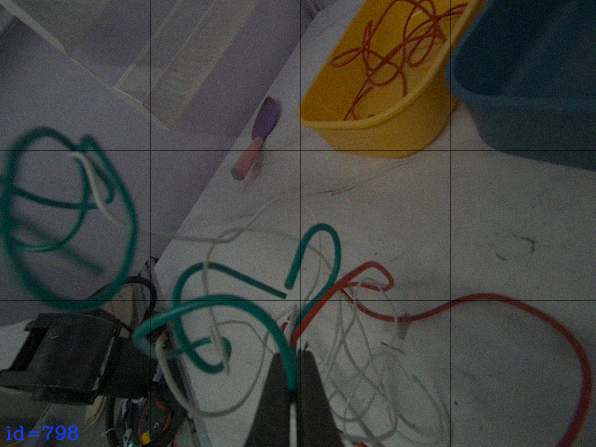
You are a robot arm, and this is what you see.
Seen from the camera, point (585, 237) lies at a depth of 152 mm.
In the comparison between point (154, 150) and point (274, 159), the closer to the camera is point (274, 159).
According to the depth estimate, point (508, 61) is 210 mm from the camera.
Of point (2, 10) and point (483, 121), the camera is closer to point (483, 121).
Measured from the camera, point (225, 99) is 610 mm away.
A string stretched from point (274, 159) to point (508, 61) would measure 307 mm.
